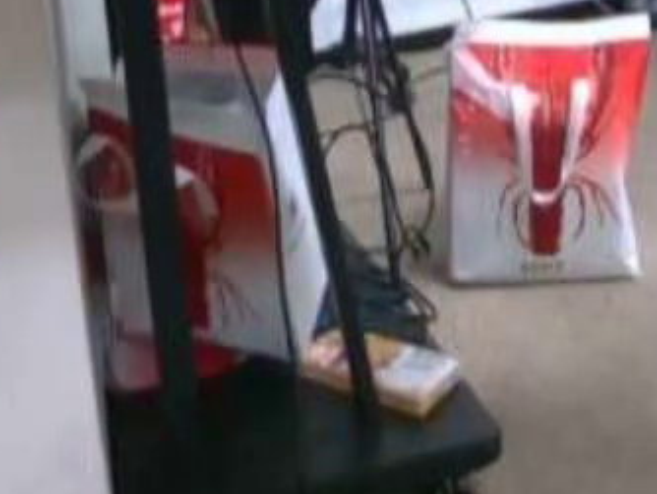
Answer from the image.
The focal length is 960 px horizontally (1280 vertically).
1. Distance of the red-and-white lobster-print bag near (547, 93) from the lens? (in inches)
It's 56.2 in away.
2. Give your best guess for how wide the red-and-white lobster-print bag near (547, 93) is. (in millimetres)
Best guess: 266 mm.
